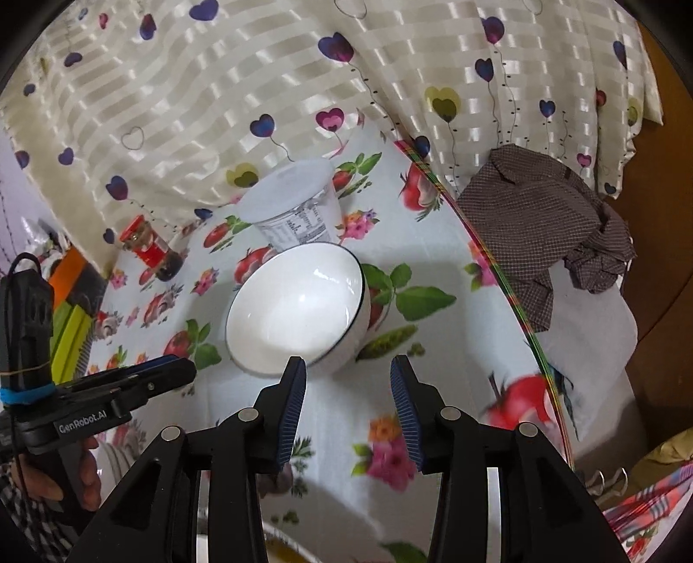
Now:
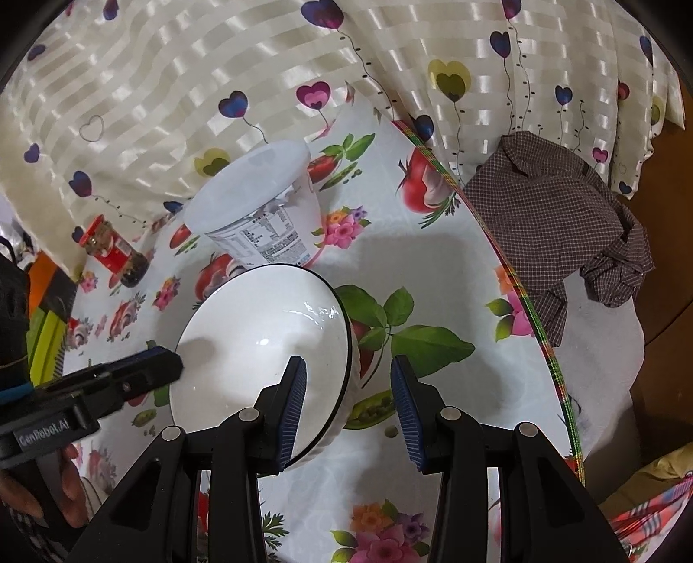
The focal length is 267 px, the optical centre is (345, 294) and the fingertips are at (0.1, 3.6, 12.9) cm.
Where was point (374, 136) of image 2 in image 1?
[380, 154]
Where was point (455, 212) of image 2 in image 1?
[440, 208]
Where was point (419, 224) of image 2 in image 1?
[415, 219]
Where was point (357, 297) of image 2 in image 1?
[370, 271]
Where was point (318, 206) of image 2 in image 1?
[339, 208]
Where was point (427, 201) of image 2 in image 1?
[421, 202]
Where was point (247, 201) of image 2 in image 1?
[292, 197]
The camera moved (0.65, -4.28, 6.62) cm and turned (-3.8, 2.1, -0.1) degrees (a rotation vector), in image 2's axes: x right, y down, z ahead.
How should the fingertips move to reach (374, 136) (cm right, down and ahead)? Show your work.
In image 1: (380, 154)
Lens distortion: too large to triangulate
Depth by eye ≈ 26.9 cm
Right of the camera ≈ 3.3 cm
Down from the camera ≈ -18.3 cm
From the fingertips = (right, down, depth) − fingertips = (3.3, -18.3, 26.9) − (0.1, 3.6, 12.9) = (3.2, -21.9, 14.0) cm
Between the fingers? no
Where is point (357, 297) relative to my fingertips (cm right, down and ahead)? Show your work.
In image 1: (370, 271)
Lens distortion: small
Without the rotation = (370, 271) rotated by (3.8, -2.1, 0.1) degrees = (360, 253)
Parallax in y = 253 − 297 = -44 px
Pixels from centre = 253 − 294 = -41 px
Depth = (focal length × move down − pixels from centre × move ahead) / parallax = (267 × (-4.28) − (-41) × 6.62) / (-44) = (-1142.76 − (-271.42)) / (-44) = -871.34 / (-44) = 19.8 cm
Right of the camera = (x − centre x) × depth / focal length = (357 − 345) × 19.8 / 267 = 0.9 cm
Down from the camera = (y − centre y) × depth / focal length = (297 − 294) × 19.8 / 267 = 0.2 cm
From the fingertips = (right, down, depth) − fingertips = (0.9, 0.2, 19.8) − (0.1, 3.6, 12.9) = (0.8, -3.4, 6.9) cm
Between the fingers? no
